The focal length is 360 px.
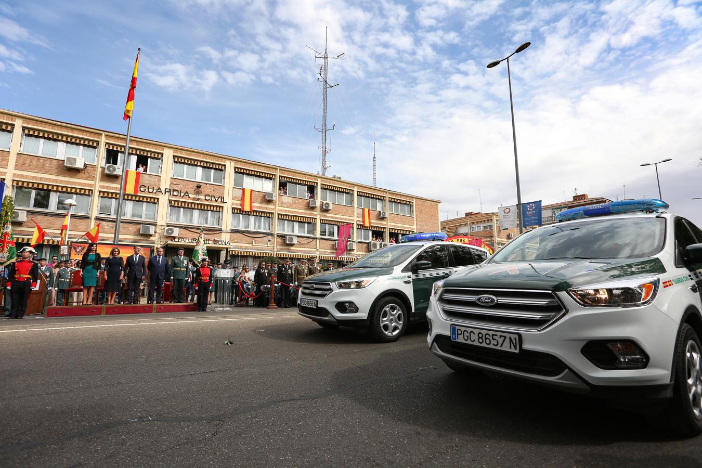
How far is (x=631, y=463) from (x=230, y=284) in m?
12.9

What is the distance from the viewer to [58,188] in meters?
21.8

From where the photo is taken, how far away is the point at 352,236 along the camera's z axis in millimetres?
34250

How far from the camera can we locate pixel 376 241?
36125mm

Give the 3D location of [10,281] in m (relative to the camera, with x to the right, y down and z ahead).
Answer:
(-9.20, 1.27, 9.79)

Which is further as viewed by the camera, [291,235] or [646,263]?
[291,235]

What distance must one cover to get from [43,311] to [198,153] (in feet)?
58.9

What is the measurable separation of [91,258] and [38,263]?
1.38m

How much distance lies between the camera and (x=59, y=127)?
22391 mm

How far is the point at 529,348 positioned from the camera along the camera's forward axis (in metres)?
2.62

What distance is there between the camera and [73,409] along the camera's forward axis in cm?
305

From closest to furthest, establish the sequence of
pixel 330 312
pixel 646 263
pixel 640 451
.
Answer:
pixel 640 451
pixel 646 263
pixel 330 312

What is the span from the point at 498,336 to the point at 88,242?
2199 cm

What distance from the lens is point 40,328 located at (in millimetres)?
7109

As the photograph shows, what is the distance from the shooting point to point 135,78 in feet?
63.1

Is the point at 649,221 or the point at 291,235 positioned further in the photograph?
the point at 291,235

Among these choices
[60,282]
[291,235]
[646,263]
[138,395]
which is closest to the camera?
[646,263]

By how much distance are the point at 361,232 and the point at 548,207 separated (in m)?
50.0

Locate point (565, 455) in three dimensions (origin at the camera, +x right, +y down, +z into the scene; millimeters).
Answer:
(1391, 1439, 2350)

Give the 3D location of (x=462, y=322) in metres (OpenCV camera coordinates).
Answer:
(0.96, 0.76, 3.13)

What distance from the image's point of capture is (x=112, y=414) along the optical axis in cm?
296

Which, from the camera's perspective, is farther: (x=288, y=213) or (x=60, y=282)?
(x=288, y=213)

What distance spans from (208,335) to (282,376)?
316 cm
